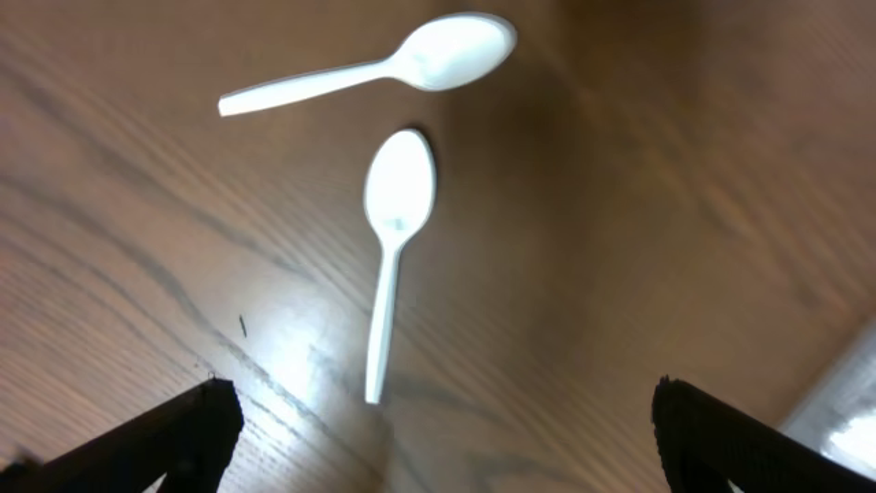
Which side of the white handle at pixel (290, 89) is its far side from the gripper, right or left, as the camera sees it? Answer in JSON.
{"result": "left"}
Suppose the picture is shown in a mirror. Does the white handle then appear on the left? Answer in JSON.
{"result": "no"}
